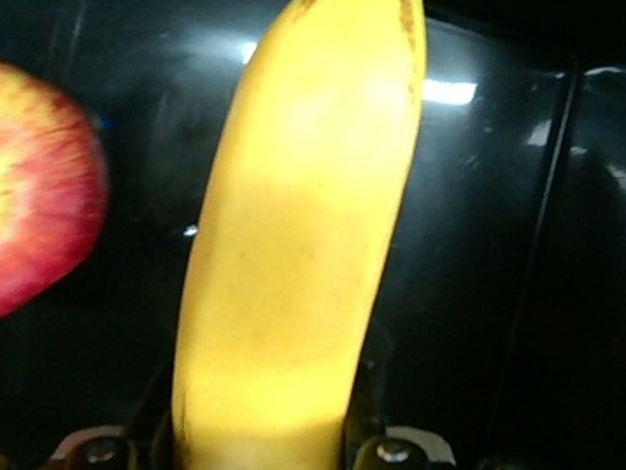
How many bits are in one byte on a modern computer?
Eight bits
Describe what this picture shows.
A yellow banana extends up from between the gripper's jaws over a shiny black surface, with part of a red and yellow apple at the left edge.
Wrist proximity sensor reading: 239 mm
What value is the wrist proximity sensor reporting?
The wrist proximity sensor is reporting 239 mm.
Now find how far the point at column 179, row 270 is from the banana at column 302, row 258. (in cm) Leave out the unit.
14.5
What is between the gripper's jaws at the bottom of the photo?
A banana
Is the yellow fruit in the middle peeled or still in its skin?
It is still in its skin.
